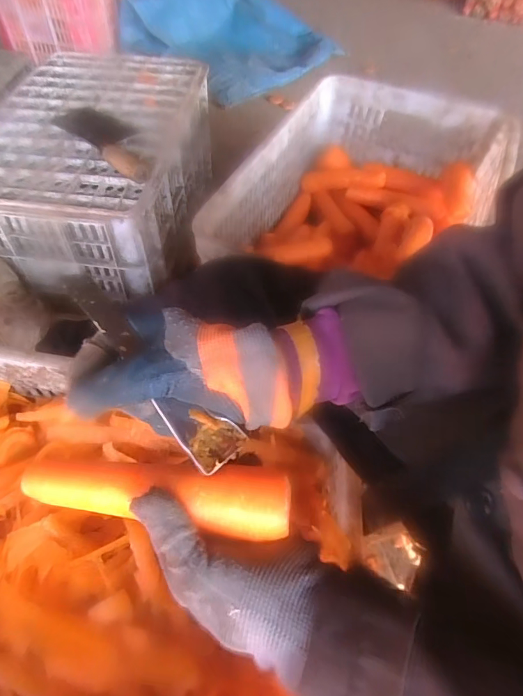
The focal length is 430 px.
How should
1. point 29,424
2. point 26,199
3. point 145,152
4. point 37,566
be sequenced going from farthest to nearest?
point 145,152 > point 26,199 > point 29,424 > point 37,566

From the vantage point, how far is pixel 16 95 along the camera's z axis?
72.4cm

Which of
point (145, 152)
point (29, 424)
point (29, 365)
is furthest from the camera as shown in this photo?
point (145, 152)

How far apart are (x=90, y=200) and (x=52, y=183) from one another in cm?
8.2

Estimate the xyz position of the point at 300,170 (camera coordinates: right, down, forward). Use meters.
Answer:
(0.075, -0.357, 0.838)

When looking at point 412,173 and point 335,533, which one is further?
point 412,173

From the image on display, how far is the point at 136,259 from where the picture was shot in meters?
0.626

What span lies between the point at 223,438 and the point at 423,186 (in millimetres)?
750

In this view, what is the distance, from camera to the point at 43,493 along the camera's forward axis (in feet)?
0.947

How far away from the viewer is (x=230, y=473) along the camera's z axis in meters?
0.275

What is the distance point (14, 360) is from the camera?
43.5 cm

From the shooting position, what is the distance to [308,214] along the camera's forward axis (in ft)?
2.900

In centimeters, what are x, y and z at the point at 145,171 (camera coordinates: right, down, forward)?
(-16.2, -24.7, 56.9)

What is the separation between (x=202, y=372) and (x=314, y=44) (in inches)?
73.79

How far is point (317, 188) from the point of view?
0.853 meters

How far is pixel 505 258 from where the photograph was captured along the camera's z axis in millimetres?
251

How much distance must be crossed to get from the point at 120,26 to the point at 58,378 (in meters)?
1.380

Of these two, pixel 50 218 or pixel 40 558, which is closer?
pixel 40 558

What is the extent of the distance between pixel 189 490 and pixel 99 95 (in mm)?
766

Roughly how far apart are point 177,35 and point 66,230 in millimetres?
1198

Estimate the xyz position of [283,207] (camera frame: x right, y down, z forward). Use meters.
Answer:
(0.041, -0.284, 0.843)

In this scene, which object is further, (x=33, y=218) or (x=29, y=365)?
(x=33, y=218)

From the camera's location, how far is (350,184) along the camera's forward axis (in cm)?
83.4
